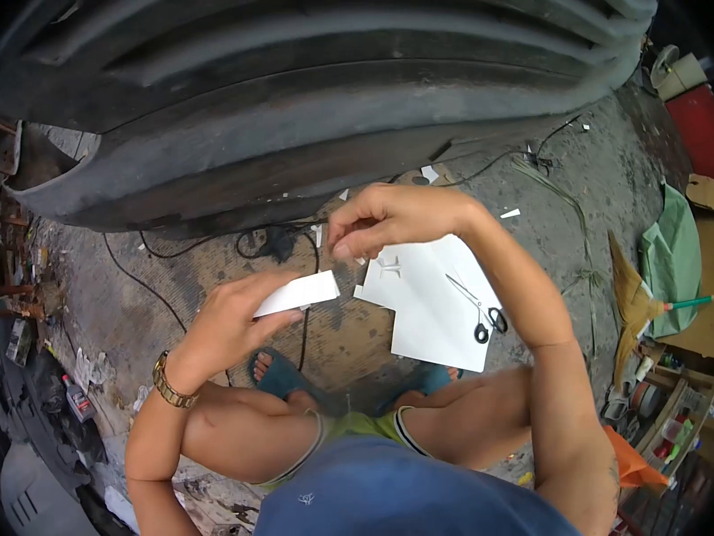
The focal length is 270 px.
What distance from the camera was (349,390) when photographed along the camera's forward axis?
0.658 m

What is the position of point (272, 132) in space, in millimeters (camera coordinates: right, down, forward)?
(-80, -132, 232)

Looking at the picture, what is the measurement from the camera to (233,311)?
0.701 feet

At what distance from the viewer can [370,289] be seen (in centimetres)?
64.3

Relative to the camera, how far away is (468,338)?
0.655m

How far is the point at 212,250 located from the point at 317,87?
0.581m

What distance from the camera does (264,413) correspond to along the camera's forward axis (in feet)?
1.168

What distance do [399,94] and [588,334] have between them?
988mm

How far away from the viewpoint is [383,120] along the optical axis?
24.6 cm

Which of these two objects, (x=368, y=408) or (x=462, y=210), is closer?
(x=462, y=210)

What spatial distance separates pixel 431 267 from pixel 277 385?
1.541 feet

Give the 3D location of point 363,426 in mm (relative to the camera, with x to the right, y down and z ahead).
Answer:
(13, 298, 454)

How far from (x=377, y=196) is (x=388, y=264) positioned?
424 millimetres

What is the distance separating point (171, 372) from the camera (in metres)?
0.203

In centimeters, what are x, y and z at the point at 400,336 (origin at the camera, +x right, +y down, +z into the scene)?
(10.3, 16.2, 62.8)

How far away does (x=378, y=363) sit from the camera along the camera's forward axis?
663 mm

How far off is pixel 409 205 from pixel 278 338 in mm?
545

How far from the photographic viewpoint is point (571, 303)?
2.251ft

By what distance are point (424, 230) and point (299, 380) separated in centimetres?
53.0
